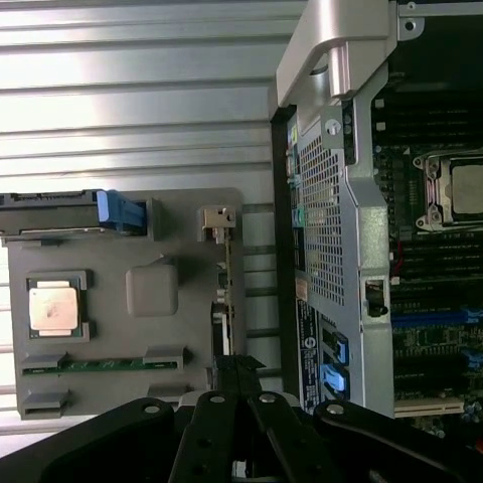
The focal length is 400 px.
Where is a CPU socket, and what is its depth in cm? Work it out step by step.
Position in the image: (470, 185)
Opposite edges: (467, 150), (469, 228)
Apparent size = sqrt((469 - 467)**2 + (228 - 150)**2) = 78 px
Real size ~ 7.1 cm
Distance from the camera = focal length * real size / apparent size = 400 * 7.1 / 78 = 36.4 cm
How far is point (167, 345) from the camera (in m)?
0.37
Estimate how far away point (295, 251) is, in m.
0.35
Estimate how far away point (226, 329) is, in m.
0.30
